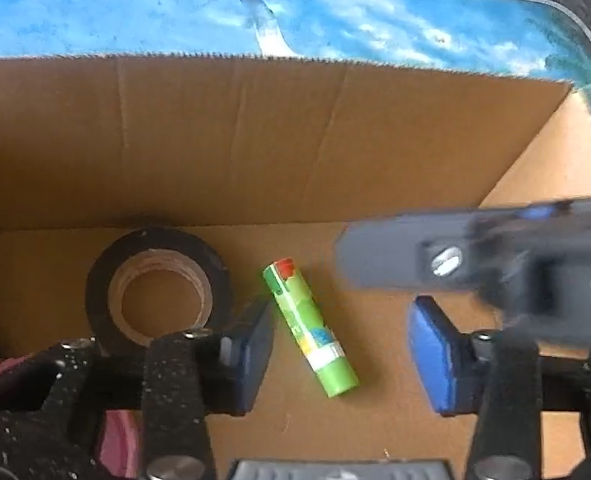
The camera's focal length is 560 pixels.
Need depth of the point at (464, 198) from the camera. Report lengths in cm.
It's about 29.2 cm away.
Judging from the image, how far is the point at (424, 118) from the point at (390, 371)? Report lengths in cm.
That's roughly 12.4 cm.
If I'm looking through this camera, how far away is the point at (367, 91)? Report lengths in cm.
Its depth is about 20.6 cm.
How far is the point at (367, 91) to the point at (228, 169)? Report lengths in cm.
The distance is about 7.0 cm.
Checking: how far is the point at (290, 103) from the point at (150, 200)? Report lengths in cm.
It comes to 8.7 cm.
i need the depth for the point at (228, 169)
Report lengths in cm.
23.8 cm.
How far does the point at (390, 371) lie from the point of view of this shot? Report lengths in cm.
Estimated at 26.6 cm.
